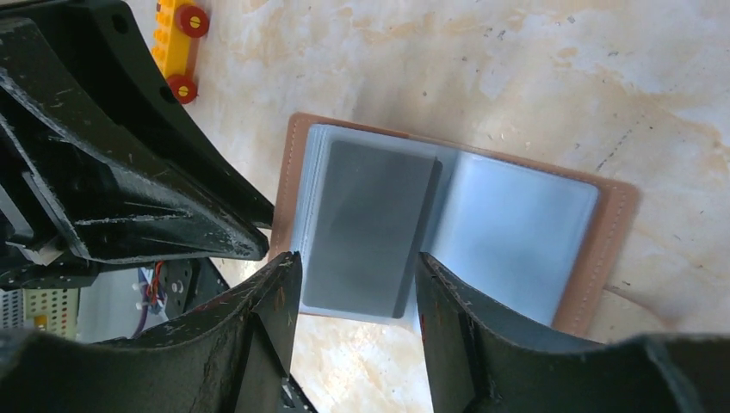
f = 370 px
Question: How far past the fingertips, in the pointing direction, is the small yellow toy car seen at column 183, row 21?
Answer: 268 millimetres forward.

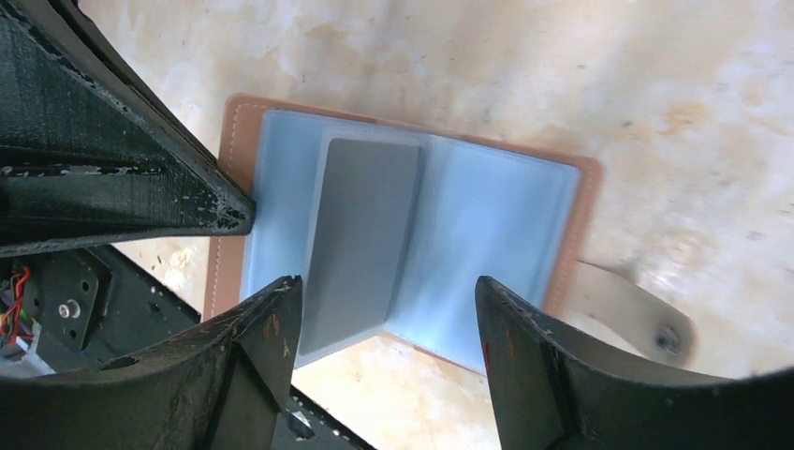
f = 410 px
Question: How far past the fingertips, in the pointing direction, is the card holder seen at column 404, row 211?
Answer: 39 millimetres forward.

